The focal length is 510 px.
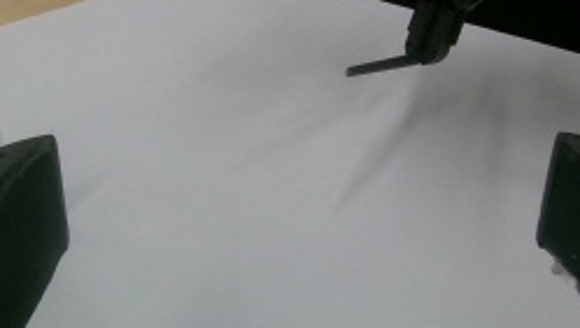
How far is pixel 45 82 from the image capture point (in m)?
0.334

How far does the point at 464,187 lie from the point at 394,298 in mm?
113

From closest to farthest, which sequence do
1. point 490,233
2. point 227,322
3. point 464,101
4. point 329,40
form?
point 227,322 < point 490,233 < point 464,101 < point 329,40

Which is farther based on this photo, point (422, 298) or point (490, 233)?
point (490, 233)

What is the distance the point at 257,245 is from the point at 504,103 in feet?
0.904

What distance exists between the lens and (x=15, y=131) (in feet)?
0.941

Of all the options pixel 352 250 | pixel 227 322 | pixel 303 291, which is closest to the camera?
pixel 227 322

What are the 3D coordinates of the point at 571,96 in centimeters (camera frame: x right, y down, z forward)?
(24.8, -6.1, 45.9)

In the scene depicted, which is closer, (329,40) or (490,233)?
(490,233)

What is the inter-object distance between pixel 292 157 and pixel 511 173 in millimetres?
148

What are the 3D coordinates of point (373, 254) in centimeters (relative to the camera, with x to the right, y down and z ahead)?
(4.1, 4.5, 26.2)

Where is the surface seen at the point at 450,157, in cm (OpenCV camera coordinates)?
(10.7, -0.5, 34.9)

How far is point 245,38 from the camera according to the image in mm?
454

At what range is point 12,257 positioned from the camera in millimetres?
72

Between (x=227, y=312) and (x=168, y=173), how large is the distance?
0.096 m

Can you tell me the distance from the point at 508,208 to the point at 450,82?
0.533 feet

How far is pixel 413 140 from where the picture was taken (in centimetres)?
35.7

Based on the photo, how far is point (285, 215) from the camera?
27.2 centimetres

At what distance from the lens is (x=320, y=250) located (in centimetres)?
25.8

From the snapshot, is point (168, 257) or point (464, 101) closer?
point (168, 257)

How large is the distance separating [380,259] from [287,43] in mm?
261

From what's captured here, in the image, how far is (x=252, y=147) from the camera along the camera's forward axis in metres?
0.318

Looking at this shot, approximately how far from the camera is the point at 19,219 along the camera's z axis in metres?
0.073
